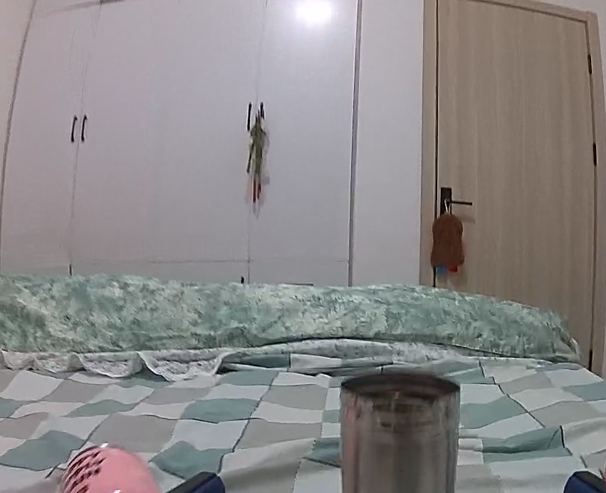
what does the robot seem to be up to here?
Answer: handling items on a bed
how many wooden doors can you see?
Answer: there's just one wooden door.
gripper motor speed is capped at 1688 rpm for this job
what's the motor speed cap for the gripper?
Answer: 1688 rpm
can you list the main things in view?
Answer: wardrobe, door, bed, green quilt, metallic cup, pink object
What's the extra depth of the white wardrobe seen at (x=185, y=98) beyond the rolled green quilt seen at (x=228, y=312) in metres?
Answer: around 1.24 m
